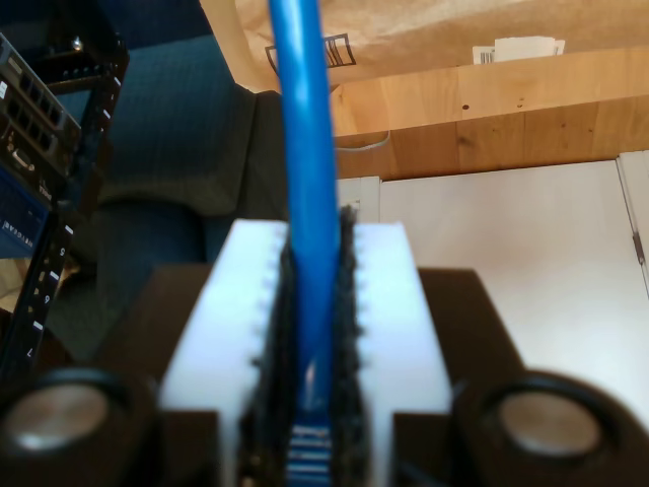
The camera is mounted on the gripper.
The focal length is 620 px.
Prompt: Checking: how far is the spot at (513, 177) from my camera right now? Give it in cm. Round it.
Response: 225 centimetres

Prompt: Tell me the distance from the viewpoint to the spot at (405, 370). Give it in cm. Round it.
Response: 7 centimetres

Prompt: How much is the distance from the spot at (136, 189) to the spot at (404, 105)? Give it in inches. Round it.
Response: 25 inches

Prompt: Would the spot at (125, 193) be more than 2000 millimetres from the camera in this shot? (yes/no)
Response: No

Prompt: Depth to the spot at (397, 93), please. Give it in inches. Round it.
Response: 29 inches

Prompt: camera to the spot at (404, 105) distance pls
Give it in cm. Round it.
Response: 75 centimetres

